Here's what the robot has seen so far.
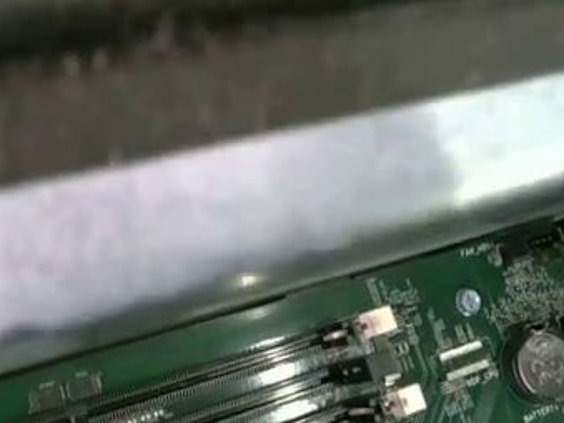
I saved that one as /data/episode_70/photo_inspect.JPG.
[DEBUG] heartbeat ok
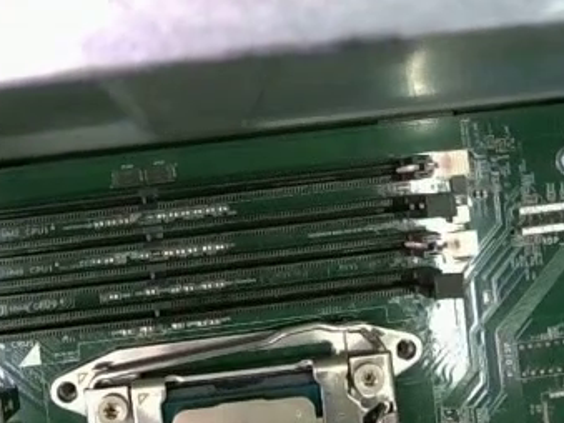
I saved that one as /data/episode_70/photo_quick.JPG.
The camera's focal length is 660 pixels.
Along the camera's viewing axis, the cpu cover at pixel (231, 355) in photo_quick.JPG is 0.18 metres out.
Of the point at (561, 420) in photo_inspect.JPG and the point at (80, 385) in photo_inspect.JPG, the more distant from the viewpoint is the point at (561, 420) in photo_inspect.JPG.
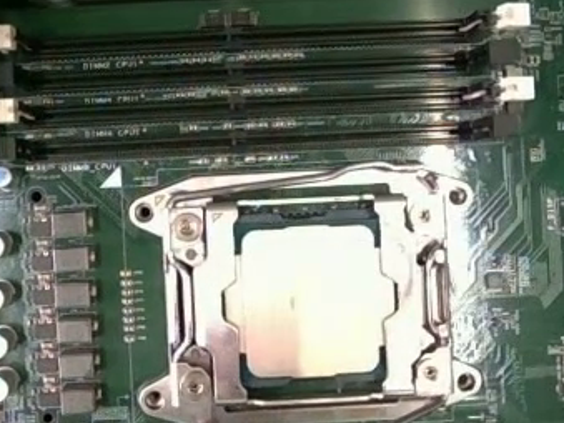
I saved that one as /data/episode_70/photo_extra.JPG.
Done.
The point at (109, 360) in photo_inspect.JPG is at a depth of 0.16 metres.
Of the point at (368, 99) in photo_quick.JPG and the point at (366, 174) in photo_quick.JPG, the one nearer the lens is the point at (368, 99) in photo_quick.JPG.
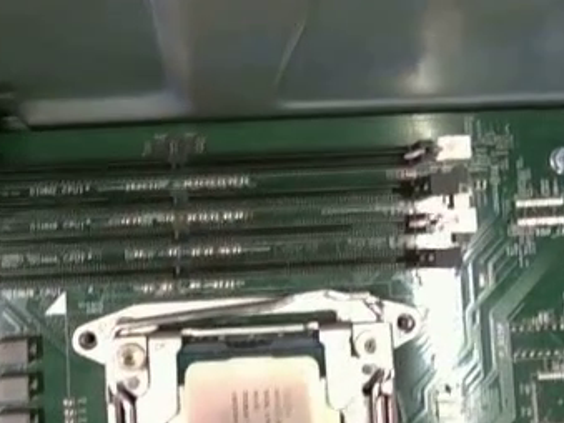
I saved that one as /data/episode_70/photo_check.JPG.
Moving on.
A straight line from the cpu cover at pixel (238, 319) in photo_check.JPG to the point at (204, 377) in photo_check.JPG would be 0.02 metres long.
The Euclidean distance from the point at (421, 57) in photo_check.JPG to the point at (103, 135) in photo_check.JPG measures 0.09 metres.
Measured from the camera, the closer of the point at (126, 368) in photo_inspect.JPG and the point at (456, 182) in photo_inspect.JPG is the point at (456, 182) in photo_inspect.JPG.
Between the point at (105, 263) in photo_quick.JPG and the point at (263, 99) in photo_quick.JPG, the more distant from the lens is the point at (105, 263) in photo_quick.JPG.
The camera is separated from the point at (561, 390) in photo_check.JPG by 0.21 metres.
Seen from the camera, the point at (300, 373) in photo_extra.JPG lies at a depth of 0.19 metres.
